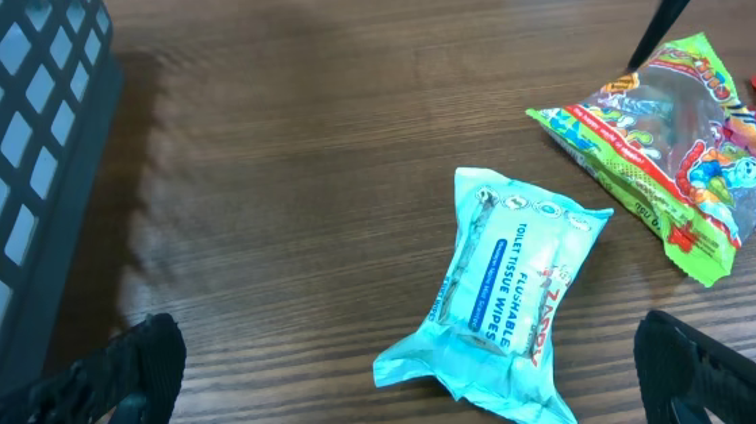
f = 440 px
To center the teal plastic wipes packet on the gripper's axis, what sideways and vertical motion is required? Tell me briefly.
Roughly 27 mm to the right and 62 mm down.
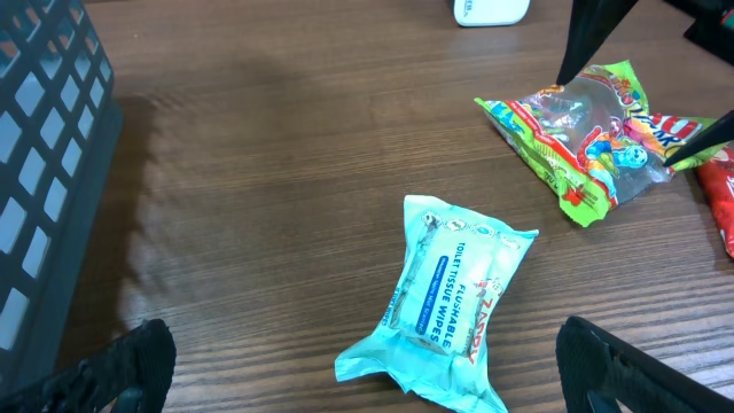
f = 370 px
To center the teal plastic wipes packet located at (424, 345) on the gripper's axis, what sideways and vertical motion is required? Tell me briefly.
Roughly 27 mm to the right and 60 mm down.
